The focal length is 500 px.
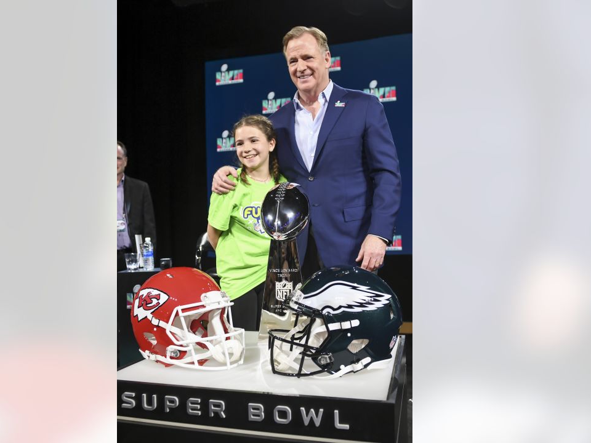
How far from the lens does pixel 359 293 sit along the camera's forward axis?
1.17 m

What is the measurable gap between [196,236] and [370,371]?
1793 mm

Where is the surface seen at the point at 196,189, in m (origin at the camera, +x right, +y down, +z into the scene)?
(-0.53, -0.17, 2.67)

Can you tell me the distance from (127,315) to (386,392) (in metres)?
2.09

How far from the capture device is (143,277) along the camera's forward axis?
2.73 meters

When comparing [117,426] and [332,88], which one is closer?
[117,426]

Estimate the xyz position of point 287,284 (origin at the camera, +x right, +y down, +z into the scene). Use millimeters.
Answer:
(-23, 173, 1373)

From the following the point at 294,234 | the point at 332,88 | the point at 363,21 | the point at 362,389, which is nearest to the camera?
the point at 362,389

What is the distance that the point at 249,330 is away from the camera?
5.84ft

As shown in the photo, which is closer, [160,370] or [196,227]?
[160,370]

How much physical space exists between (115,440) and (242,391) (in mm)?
251

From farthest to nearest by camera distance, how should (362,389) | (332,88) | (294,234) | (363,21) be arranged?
(363,21), (332,88), (294,234), (362,389)

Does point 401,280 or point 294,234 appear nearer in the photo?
point 294,234

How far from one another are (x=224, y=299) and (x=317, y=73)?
1093mm

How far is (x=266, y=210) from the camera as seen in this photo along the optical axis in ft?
4.51

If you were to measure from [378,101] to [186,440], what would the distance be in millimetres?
1383

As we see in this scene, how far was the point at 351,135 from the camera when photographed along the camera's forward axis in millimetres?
1862

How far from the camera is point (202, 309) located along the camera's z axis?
119 centimetres

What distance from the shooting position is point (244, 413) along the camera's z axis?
39.2 inches

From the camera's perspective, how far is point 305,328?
115 cm

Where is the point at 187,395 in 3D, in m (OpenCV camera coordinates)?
(-0.22, 0.36, 1.02)

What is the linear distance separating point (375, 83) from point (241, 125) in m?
1.02

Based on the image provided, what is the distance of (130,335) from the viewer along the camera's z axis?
2.66 m
